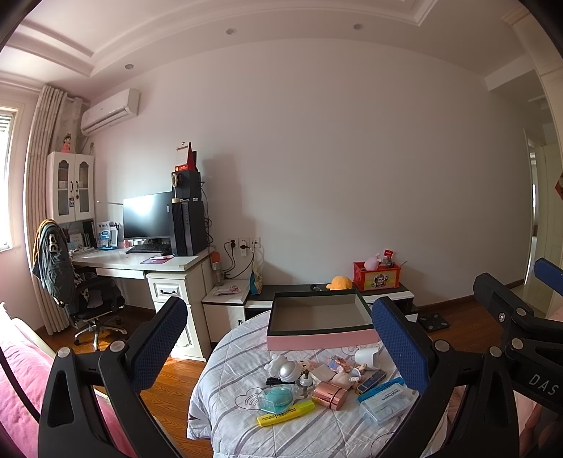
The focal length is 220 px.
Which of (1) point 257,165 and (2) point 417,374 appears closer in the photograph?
(2) point 417,374

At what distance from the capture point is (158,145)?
168.3cm

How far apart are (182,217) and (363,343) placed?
1298 millimetres

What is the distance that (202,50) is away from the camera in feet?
5.050

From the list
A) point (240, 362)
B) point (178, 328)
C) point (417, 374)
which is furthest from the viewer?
point (240, 362)

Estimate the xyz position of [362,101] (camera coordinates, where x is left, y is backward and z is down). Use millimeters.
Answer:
(-685, -1567, -1070)

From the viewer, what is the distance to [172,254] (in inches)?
57.49

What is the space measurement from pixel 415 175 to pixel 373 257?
797 millimetres

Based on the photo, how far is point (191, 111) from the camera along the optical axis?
1640mm

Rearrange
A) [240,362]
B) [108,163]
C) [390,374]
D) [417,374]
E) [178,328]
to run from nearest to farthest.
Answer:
1. [417,374]
2. [178,328]
3. [390,374]
4. [240,362]
5. [108,163]

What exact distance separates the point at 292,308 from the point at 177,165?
1290 millimetres

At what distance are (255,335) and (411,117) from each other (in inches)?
80.21

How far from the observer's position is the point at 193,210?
1449 mm

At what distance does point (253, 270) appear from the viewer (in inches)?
61.13

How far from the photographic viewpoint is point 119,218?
5.863 feet

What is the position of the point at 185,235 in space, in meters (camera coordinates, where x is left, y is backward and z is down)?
(0.640, -1.399, 0.040)

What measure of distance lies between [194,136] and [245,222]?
2.822 feet

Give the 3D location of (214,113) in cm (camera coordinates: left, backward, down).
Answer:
(56.1, -163.6, -97.1)

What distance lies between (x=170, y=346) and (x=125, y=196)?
2.236 m

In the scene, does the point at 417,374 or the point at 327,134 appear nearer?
the point at 417,374

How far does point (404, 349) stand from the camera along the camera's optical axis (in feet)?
0.238

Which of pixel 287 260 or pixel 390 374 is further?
pixel 287 260

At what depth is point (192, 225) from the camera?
4.680ft
